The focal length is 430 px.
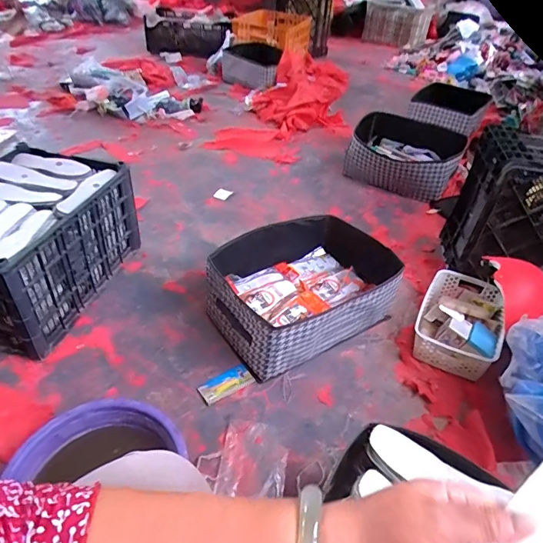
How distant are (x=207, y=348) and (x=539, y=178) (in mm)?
912

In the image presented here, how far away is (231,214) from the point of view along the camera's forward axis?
1.471 metres

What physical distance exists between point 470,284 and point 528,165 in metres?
0.357

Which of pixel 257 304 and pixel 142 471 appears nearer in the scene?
pixel 142 471

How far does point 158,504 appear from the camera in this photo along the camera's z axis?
28.6cm

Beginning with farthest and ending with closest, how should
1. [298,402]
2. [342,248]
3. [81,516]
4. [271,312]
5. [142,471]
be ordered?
[342,248], [271,312], [298,402], [142,471], [81,516]

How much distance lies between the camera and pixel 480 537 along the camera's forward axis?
0.805ft

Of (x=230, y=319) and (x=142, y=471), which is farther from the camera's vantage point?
(x=230, y=319)

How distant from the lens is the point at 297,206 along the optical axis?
5.289 feet

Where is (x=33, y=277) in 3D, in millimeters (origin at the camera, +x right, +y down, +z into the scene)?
(-516, 13, 932)

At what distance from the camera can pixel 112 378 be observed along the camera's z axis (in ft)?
3.212

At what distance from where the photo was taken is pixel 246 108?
224.0 centimetres

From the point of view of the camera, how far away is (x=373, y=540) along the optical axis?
251 millimetres

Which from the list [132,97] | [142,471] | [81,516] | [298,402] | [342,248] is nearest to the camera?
[81,516]

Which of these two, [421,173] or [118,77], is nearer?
[421,173]

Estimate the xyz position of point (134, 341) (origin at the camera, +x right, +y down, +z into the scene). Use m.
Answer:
(-0.342, 0.176, 1.077)

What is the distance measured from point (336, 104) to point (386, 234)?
1437 millimetres

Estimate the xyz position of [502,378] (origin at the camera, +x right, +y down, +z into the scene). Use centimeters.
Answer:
(48.4, 22.3, 90.0)

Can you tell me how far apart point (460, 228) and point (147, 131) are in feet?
4.519

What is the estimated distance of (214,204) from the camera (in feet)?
5.237

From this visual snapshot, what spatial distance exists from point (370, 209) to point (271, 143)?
2.002 feet

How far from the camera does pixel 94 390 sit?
3.147 ft

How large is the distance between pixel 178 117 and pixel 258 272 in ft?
4.113
